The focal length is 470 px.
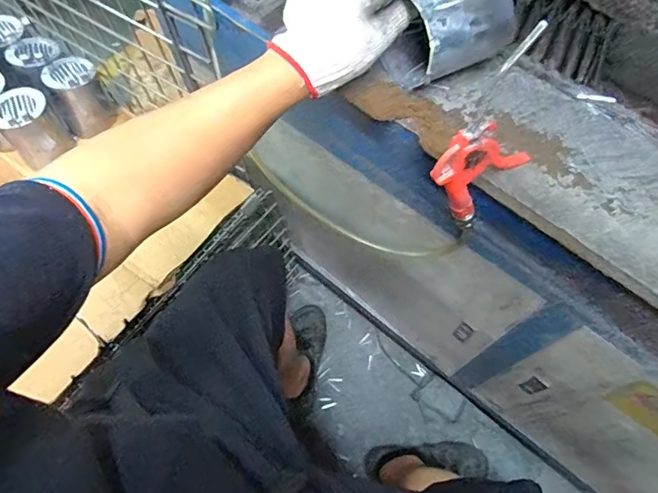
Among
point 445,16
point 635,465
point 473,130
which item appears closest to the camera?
point 473,130

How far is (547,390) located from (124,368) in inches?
24.66

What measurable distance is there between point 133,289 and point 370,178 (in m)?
0.413

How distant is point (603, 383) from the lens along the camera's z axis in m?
0.623

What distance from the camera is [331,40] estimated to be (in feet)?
1.436

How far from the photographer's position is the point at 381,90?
49.5cm

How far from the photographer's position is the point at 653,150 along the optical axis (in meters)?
0.478

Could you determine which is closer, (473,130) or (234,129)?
(473,130)

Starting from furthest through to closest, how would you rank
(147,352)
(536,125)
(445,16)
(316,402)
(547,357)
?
1. (316,402)
2. (547,357)
3. (147,352)
4. (536,125)
5. (445,16)

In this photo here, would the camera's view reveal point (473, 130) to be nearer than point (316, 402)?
Yes

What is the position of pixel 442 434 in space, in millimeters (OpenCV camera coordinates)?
(268, 443, 1120)

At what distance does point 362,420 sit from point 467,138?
95.0 cm

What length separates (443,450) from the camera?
3.615 ft

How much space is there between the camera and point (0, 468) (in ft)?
0.877

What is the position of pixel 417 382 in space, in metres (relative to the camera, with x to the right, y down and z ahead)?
(0.222, 0.341, 1.188)

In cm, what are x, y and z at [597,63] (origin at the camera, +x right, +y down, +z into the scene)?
(28.3, -19.3, 49.0)

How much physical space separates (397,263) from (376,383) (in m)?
0.486

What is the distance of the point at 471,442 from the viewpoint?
1.117 metres

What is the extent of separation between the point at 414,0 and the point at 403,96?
0.311ft

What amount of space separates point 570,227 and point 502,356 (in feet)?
1.351

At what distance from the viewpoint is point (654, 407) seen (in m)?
0.581

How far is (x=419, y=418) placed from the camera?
1.138 meters
